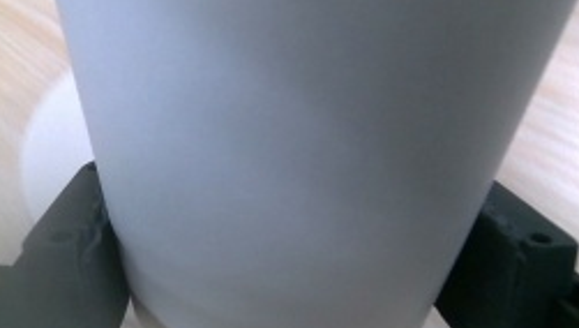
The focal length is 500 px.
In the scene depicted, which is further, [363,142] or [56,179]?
[56,179]

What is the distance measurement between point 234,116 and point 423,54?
17mm

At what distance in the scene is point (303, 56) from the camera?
41mm

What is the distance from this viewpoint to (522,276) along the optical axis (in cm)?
7.2

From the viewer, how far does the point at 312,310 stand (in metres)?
0.065

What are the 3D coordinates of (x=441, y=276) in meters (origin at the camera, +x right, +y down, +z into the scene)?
(0.021, 0.016, 0.074)

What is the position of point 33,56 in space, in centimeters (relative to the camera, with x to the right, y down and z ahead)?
(-9.3, -3.9, 17.3)

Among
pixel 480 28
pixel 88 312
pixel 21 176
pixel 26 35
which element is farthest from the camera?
pixel 26 35

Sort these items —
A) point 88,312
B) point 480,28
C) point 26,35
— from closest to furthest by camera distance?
point 480,28 → point 88,312 → point 26,35

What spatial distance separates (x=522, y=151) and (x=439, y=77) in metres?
0.134

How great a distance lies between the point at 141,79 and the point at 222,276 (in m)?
0.027

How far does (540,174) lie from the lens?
15.9 cm

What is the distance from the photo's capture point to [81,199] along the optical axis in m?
0.077

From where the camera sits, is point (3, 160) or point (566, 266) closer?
point (566, 266)

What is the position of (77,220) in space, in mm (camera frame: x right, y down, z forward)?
(-31, 8, 71)

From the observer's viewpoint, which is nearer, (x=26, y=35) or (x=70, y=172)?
(x=70, y=172)

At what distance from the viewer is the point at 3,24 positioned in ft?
0.600

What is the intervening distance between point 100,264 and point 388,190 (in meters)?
0.044

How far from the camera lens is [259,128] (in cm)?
4.6

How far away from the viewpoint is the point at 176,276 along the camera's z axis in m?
0.065

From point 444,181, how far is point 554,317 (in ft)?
0.110

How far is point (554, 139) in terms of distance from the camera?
168mm
